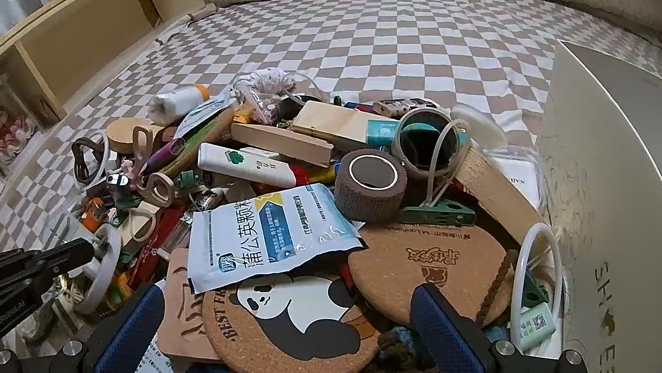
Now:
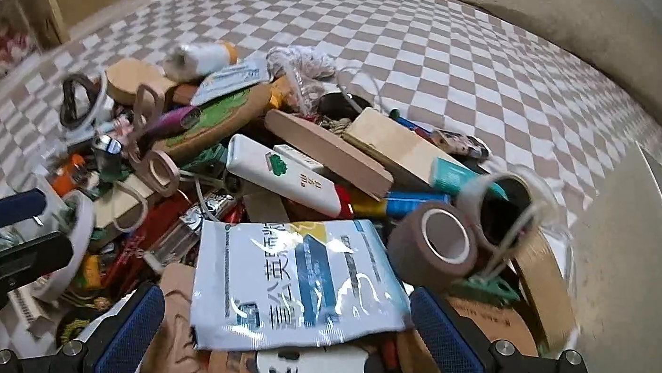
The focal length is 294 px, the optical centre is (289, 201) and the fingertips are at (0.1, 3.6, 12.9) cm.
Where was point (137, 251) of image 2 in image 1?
[152, 250]
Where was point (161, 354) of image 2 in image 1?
[174, 315]
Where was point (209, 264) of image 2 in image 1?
[199, 239]
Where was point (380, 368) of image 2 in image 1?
[344, 291]
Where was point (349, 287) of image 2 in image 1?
[301, 229]
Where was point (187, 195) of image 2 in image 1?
[183, 202]
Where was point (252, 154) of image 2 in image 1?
[214, 153]
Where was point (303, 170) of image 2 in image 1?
[259, 158]
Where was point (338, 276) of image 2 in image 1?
[292, 224]
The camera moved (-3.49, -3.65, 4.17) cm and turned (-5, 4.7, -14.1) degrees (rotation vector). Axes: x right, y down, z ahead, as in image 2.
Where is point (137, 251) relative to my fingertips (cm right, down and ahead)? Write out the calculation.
Match in image 1: (152, 250)
Lens distortion: large, but it mostly cancels out here
With the camera's turn undone = (152, 250) rotated by (5, -4.7, 14.1) degrees = (117, 187)
Shift in y = 187 − 251 = -64 px
Pixels from centre = 187 − 201 = -14 px
Depth = (focal length × move down − pixels from centre × move ahead) / shift = (294 × (-3.65) − (-14) × 4.17) / (-64) = (-1073.1 − (-58.38)) / (-64) = -1014.72 / (-64) = 15.9 cm
Right of the camera ≈ -9.2 cm
Down from the camera ≈ 3.0 cm
Offset = (right, down, depth) − fingertips = (-9.2, 3.0, 15.9) − (0.1, 3.6, 12.9) = (-9.3, -0.6, 3.0) cm
Would the fingertips close on that exact spot? no
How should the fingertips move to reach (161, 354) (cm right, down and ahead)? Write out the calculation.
Match in image 1: (174, 315)
Lens distortion: too large to triangulate
Depth by eye ≈ 11.2 cm
Right of the camera ≈ -5.9 cm
Down from the camera ≈ 7.0 cm
Offset = (right, down, depth) − fingertips = (-5.9, 7.0, 11.2) − (0.1, 3.6, 12.9) = (-6.0, 3.4, -1.7) cm
Would the fingertips close on that exact spot? no
